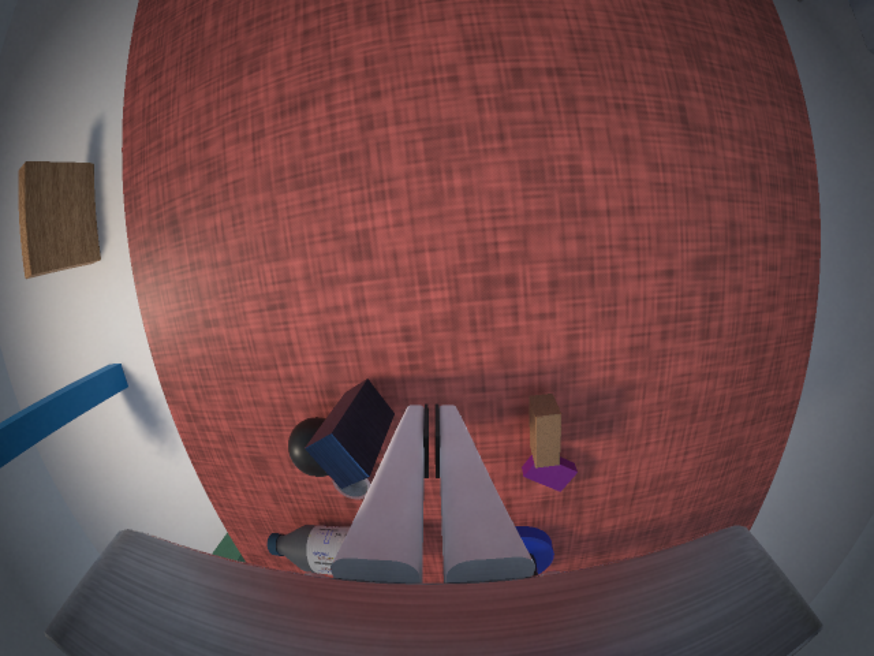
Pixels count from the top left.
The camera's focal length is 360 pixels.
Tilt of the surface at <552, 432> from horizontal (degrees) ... 0°
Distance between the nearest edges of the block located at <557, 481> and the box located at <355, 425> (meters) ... 0.14 meters
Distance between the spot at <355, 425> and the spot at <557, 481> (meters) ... 0.20 meters
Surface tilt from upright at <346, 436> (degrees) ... 0°
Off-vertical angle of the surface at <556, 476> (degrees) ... 90°
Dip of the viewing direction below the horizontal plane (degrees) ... 74°
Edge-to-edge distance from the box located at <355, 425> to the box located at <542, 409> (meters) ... 0.12 meters
